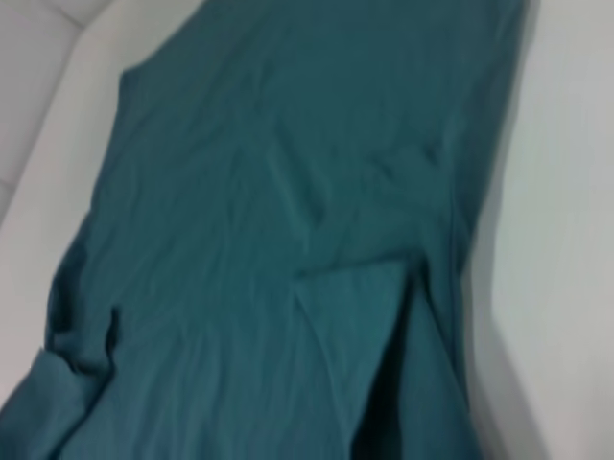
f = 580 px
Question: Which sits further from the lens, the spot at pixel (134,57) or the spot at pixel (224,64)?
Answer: the spot at pixel (134,57)

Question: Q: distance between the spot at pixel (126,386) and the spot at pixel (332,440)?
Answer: 0.216 meters

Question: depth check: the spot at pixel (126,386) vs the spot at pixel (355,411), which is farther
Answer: the spot at pixel (126,386)

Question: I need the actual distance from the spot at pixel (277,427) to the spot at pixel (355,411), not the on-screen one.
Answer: 0.058 meters

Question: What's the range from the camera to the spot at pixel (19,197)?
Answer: 0.954 meters

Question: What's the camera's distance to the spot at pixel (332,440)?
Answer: 0.298 meters

